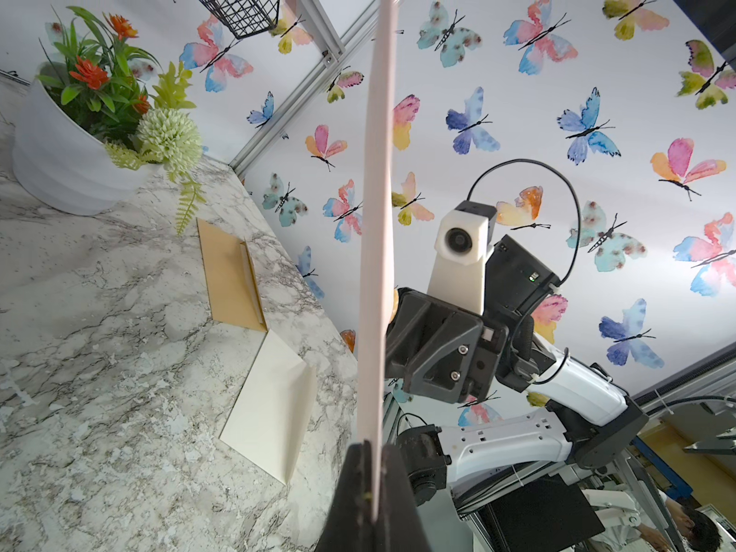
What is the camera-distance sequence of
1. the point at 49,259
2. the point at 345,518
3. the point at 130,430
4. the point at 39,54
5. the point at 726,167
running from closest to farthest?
the point at 345,518
the point at 130,430
the point at 49,259
the point at 39,54
the point at 726,167

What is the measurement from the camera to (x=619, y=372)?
2.260ft

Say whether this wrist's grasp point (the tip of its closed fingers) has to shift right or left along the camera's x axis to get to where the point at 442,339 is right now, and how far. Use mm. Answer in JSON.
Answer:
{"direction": "right", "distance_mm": 53}

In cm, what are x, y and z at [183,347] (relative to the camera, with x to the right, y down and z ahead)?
(-24.3, 8.9, 40.4)

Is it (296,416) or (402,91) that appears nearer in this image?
(296,416)

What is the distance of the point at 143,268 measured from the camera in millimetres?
422

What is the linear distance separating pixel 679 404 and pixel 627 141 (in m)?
0.516

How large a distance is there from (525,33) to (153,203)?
2.718 feet

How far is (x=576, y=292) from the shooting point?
70.3cm

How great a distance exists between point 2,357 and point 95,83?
9.94 inches

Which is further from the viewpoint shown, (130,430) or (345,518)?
(130,430)

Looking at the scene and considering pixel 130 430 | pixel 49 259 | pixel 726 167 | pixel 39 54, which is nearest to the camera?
pixel 130 430

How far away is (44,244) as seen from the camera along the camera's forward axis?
335 mm

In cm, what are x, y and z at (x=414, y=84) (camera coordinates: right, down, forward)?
(11.4, -44.1, 77.1)

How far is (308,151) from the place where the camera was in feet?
2.830

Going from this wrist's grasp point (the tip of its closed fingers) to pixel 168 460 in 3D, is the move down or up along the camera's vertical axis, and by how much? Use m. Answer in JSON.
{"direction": "down", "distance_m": 0.125}

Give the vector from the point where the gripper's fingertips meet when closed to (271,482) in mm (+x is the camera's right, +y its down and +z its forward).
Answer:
(-125, 198, 301)

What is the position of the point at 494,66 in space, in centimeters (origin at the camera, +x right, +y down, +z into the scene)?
(29.1, -45.0, 72.0)

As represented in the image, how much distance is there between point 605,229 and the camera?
2.225 ft

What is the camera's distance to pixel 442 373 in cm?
21.4

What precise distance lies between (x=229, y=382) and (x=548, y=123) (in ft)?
2.616

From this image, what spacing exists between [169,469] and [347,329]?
1.902 feet

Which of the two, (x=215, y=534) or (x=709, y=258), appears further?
(x=709, y=258)

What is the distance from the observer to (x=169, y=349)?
1.266 feet

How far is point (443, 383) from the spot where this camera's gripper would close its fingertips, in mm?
131

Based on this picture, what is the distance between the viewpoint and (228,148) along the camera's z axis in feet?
2.743

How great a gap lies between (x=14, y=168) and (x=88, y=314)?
0.590ft
